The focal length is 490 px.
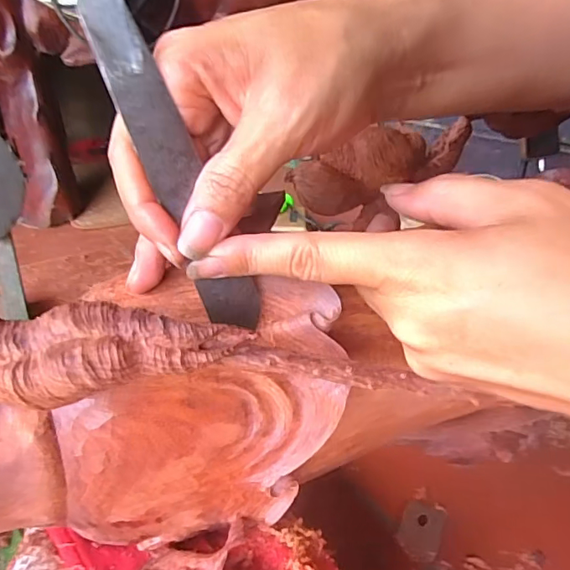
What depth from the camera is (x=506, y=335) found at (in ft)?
0.505

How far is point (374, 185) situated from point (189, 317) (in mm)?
136

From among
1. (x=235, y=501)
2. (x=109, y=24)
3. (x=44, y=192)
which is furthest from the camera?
(x=44, y=192)

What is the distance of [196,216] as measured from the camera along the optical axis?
0.176 metres

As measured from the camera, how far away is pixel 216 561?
0.665 ft

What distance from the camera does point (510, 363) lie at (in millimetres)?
157

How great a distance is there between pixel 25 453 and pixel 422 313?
0.150 metres

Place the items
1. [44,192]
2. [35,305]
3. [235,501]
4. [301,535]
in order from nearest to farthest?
[235,501], [301,535], [35,305], [44,192]

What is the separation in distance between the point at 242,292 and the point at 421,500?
35.6 cm

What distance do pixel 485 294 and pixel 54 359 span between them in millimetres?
132

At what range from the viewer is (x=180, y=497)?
0.658 ft

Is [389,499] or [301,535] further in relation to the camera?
[389,499]

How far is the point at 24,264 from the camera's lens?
879 millimetres

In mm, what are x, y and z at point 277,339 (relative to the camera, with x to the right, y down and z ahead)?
(-4, 23, 201)

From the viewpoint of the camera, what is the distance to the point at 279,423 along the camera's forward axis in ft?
0.683

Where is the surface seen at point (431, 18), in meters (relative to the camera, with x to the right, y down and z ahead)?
(0.056, -0.103, 0.200)

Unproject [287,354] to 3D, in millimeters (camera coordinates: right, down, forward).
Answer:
(0, 25, 173)

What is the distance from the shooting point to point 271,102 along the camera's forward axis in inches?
6.57

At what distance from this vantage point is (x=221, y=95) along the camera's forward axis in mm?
177

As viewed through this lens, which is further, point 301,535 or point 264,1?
point 264,1

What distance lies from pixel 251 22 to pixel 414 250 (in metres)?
0.096

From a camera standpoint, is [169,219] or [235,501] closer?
[169,219]

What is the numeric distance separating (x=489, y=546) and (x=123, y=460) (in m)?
0.367
